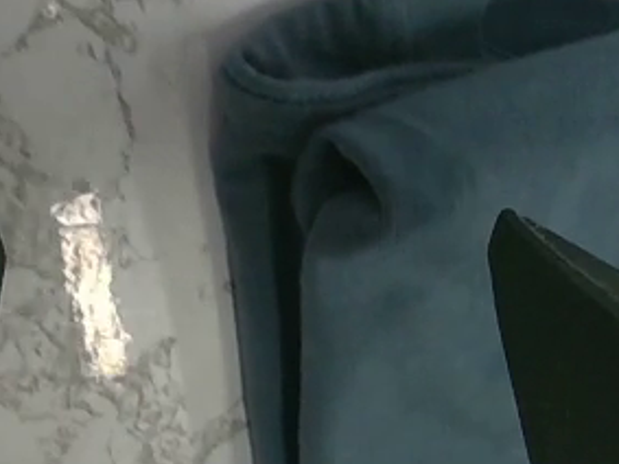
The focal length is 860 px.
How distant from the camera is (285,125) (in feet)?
0.534

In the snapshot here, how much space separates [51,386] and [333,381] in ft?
0.186

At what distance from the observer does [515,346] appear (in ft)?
0.461

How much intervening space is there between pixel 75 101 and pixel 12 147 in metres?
0.014

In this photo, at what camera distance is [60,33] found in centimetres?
14.8

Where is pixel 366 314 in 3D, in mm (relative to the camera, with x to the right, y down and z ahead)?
(11, 16, 176)

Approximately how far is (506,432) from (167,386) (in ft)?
0.275

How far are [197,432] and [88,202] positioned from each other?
6.5cm

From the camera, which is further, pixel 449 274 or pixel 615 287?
pixel 449 274

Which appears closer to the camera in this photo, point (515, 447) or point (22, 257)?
point (22, 257)

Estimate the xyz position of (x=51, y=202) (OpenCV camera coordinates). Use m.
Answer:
(-0.048, -0.006, 0.158)

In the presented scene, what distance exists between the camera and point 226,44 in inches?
6.62

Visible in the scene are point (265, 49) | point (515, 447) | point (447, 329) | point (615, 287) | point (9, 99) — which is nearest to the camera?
point (615, 287)

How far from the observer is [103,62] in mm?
155

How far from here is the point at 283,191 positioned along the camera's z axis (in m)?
0.174

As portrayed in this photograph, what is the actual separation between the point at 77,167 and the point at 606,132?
0.109 m

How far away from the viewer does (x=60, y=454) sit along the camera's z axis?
18.0cm

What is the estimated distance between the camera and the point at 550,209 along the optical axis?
0.181 metres

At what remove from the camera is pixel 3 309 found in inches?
6.32

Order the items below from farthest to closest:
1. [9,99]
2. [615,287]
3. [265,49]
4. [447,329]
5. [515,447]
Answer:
[515,447] → [447,329] → [265,49] → [9,99] → [615,287]

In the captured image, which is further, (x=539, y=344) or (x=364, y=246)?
(x=364, y=246)

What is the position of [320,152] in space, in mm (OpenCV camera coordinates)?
(2, -15, 162)
